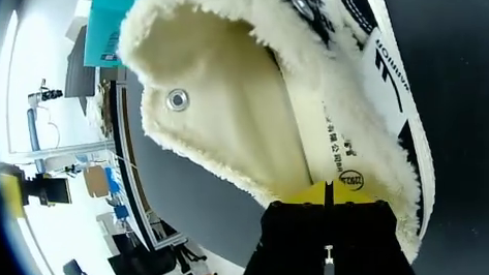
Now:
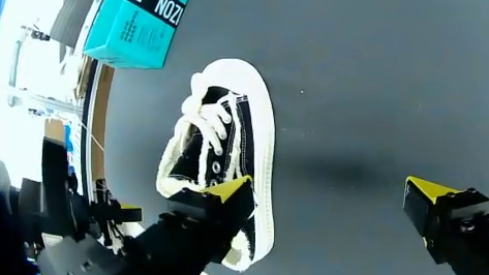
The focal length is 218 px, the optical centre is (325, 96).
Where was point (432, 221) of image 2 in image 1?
on the gripper
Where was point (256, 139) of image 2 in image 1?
out of view
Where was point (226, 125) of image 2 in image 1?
out of view
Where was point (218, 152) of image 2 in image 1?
out of view
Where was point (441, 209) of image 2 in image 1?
on the gripper
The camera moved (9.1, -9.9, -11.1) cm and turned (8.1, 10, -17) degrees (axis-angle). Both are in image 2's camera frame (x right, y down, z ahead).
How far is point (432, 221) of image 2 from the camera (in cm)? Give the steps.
Same point in image 1: it moves with the camera, so can't triangulate
Depth by eye: about 7.8 cm
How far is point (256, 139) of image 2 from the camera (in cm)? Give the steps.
Same point in image 1: out of view, so can't triangulate
Depth by eye: about 22.7 cm
